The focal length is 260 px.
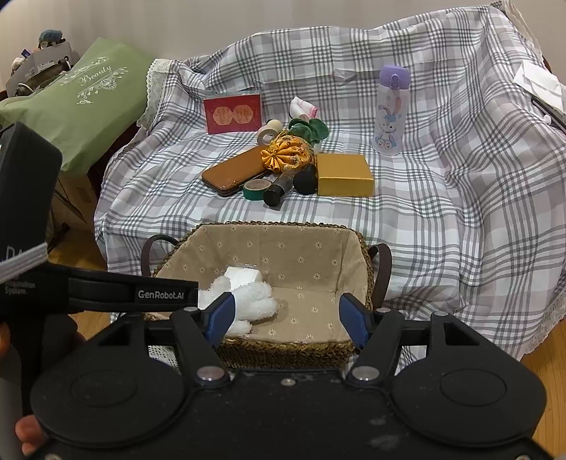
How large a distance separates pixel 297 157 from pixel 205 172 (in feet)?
0.533

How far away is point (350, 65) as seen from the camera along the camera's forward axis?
0.503 metres

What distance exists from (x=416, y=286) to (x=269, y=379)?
0.972 ft

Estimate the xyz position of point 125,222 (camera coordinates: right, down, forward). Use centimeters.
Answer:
(-28.9, -2.2, 40.1)

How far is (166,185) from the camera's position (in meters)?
0.450

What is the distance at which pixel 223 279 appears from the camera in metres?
0.309

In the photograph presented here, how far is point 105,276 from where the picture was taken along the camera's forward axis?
3.81 inches

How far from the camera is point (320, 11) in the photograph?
0.475 m

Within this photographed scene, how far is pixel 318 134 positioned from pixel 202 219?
25.8cm

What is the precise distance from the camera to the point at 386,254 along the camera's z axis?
0.786ft

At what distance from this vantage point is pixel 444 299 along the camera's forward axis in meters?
0.301

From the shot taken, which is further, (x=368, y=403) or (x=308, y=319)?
(x=308, y=319)

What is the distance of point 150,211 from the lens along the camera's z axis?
16.17 inches

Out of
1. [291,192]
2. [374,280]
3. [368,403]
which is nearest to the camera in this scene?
[368,403]

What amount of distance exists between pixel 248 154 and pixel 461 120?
413 millimetres

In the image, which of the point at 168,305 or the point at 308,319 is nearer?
the point at 168,305

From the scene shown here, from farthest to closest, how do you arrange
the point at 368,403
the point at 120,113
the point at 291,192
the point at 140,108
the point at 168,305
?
the point at 140,108 → the point at 120,113 → the point at 291,192 → the point at 168,305 → the point at 368,403

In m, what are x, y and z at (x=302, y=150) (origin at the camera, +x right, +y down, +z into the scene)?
(0.021, -0.138, 0.425)

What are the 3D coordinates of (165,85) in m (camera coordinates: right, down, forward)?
(-0.327, -0.390, 0.562)

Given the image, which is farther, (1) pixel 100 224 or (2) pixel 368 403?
(1) pixel 100 224

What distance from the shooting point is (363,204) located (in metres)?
0.372

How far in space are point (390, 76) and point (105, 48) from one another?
76.7 cm

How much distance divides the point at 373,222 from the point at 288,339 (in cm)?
18.8
